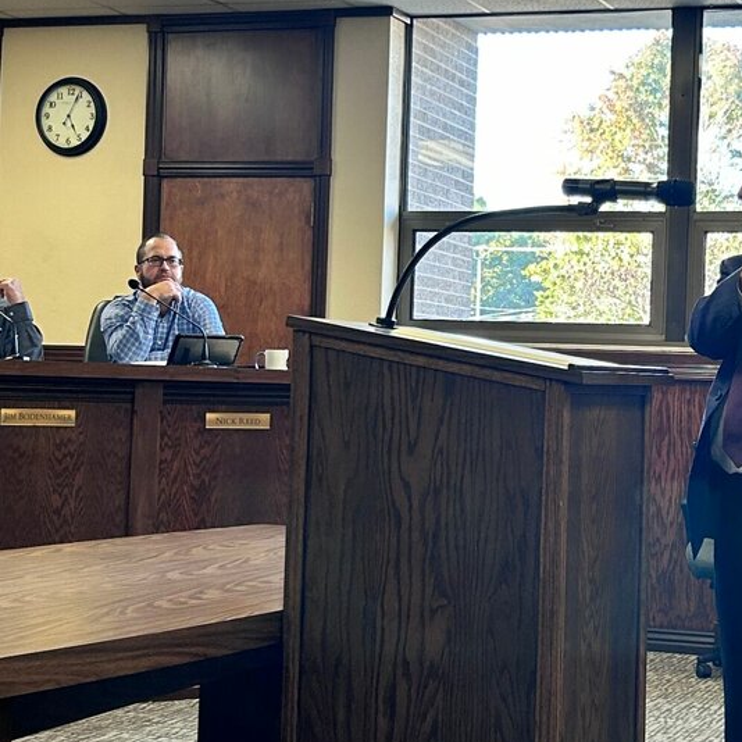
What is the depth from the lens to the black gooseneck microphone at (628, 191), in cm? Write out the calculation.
Edge pixels: (562, 191), (694, 194)
Physical size across the view ~ 20.1 cm
Size in the image = sqrt((694 - 562)**2 + (194 - 191)**2) = 132 px
Focal length ~ 1550 px
Distance from the camera = focal length * physical size / size in the image = 1550 * 20.1 / 132 = 236.0 cm
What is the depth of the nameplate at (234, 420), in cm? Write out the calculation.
Edge pixels: (204, 421), (271, 421)
Physical size across the view ~ 21.2 cm
Size in the image = 271 - 204 = 67 px
Distance from the camera = focal length * physical size / size in the image = 1550 * 21.2 / 67 = 490.4 cm
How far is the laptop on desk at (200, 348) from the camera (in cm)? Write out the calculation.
Edge pixels: (170, 349), (239, 352)
Physical size across the view ~ 23.3 cm
Size in the image = sqrt((239 - 170)**2 + (352 - 349)**2) = 69 px
Distance from the camera = focal length * physical size / size in the image = 1550 * 23.3 / 69 = 523.4 cm
